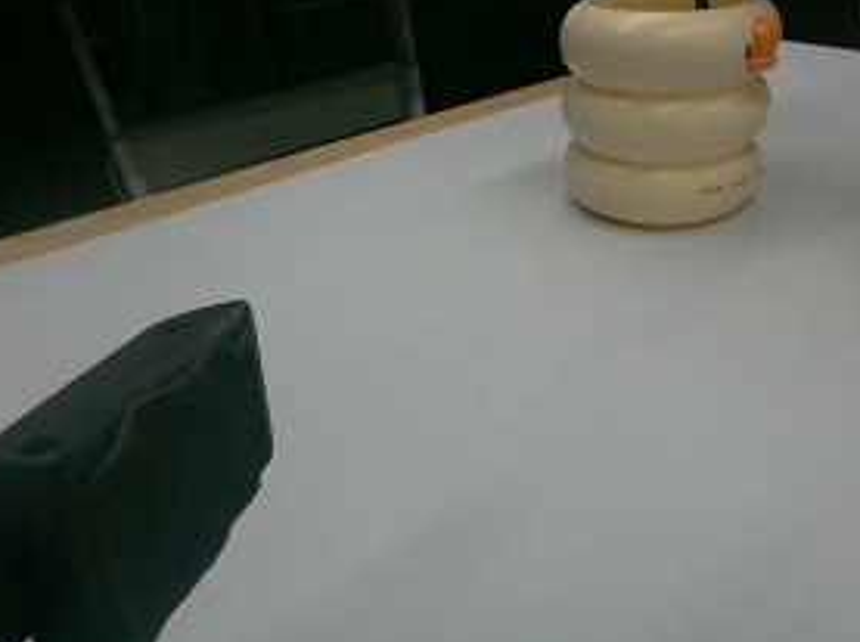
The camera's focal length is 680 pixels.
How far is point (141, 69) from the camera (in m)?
1.54
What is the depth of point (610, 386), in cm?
24.5
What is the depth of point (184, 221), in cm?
39.1
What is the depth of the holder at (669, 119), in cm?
32.2
